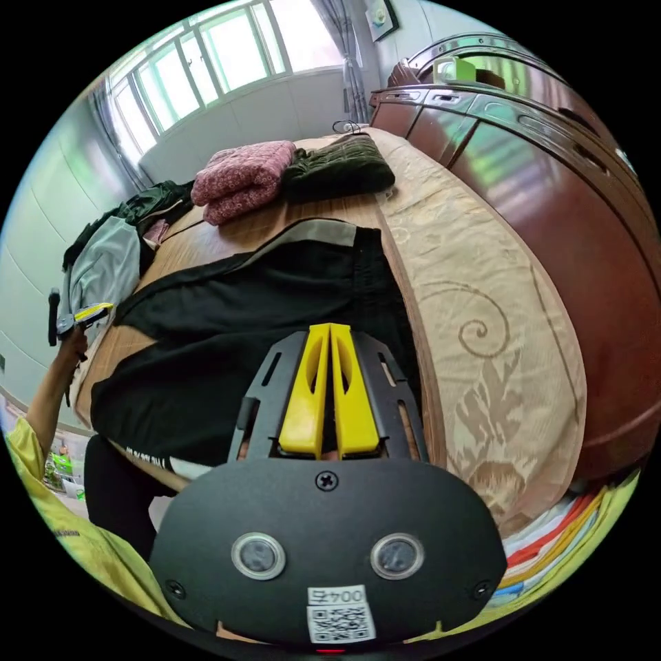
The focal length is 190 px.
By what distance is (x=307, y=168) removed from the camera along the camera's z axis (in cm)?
50.5

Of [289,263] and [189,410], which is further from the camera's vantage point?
[289,263]

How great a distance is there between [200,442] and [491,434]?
17.64 inches

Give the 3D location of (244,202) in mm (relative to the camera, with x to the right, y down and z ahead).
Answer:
(-293, -449, 524)

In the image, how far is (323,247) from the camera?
377 mm

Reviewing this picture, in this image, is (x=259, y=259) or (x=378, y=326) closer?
(x=378, y=326)

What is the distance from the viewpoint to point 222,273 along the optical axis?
1.419 feet

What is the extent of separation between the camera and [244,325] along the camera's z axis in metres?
0.34

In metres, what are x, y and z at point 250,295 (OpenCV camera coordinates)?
(-0.170, -0.086, 0.386)

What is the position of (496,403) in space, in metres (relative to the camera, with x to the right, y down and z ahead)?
(0.226, 0.093, 0.194)

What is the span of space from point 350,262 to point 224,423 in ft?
1.19

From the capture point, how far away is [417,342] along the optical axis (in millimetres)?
281

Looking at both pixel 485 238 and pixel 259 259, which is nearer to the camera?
pixel 485 238

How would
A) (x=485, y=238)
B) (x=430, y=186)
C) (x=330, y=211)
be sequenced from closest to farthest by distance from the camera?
(x=485, y=238)
(x=430, y=186)
(x=330, y=211)

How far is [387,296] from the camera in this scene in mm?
302

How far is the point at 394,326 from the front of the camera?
27.6 centimetres

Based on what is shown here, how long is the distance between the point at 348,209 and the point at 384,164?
0.20 metres

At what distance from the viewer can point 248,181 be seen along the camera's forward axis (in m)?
0.46

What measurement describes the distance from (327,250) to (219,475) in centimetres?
39.6

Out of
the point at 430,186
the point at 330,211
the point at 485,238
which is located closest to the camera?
the point at 485,238

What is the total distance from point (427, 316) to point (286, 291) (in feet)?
0.86

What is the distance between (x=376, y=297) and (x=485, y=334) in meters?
0.18

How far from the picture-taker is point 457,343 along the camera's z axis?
25.5 cm
